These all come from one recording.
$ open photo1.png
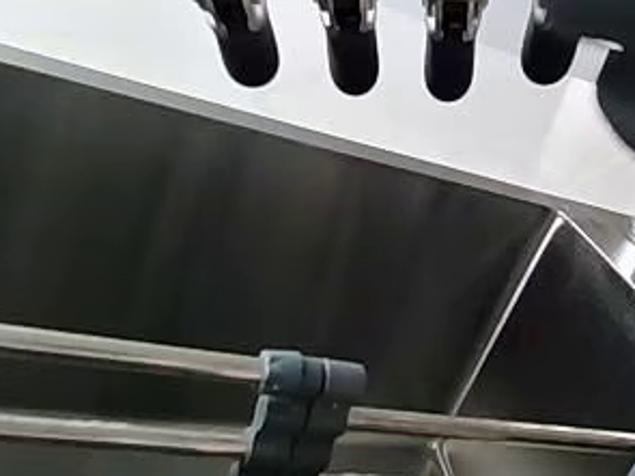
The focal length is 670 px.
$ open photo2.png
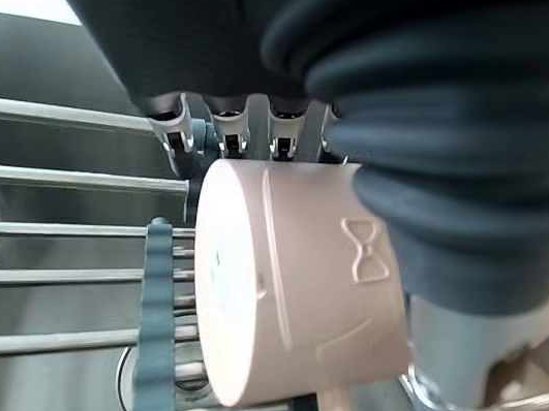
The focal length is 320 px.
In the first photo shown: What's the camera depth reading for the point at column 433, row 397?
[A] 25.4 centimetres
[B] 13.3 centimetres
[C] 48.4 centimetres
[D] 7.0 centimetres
C
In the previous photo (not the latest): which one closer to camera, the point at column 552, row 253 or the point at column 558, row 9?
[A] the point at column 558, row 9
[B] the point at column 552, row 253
A
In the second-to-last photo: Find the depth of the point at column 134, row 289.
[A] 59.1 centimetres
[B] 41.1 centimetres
B
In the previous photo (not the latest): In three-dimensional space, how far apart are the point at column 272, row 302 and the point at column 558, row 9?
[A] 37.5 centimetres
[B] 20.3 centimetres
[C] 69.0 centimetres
A
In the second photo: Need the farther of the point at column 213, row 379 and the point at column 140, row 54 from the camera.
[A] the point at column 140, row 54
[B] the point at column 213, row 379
B
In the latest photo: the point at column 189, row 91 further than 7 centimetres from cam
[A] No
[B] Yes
B
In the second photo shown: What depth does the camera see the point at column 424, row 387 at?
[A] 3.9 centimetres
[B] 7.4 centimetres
B
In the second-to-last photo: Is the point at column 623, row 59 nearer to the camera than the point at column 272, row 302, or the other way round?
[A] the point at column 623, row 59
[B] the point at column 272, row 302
A
